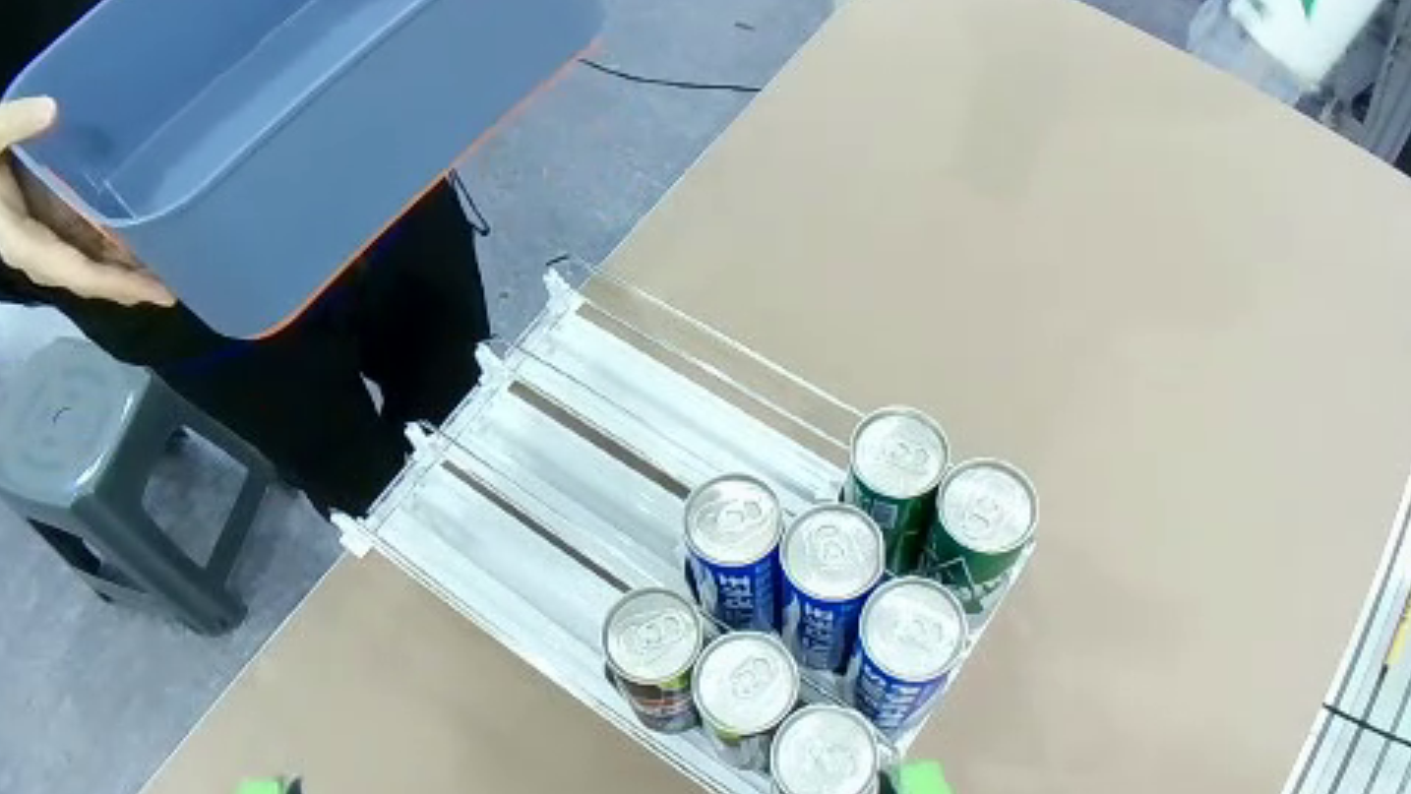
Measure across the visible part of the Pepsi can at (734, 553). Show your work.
True size ≈ 4.5 cm
Endpoints: (686, 553), (777, 553)
Size in pixels = 777 - 686 = 91 px
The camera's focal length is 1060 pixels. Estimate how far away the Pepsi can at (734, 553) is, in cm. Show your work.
Distance = focal length · true size / size in pixels = 1060 · 4.5 / 91 = 52.4 cm
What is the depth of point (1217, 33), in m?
1.850
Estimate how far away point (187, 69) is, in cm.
55.4
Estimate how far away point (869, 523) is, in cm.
51.1
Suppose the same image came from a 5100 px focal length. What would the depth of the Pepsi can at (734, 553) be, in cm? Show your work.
Distance = focal length · true size / size in pixels = 5100 · 4.5 / 91 = 252.2 cm
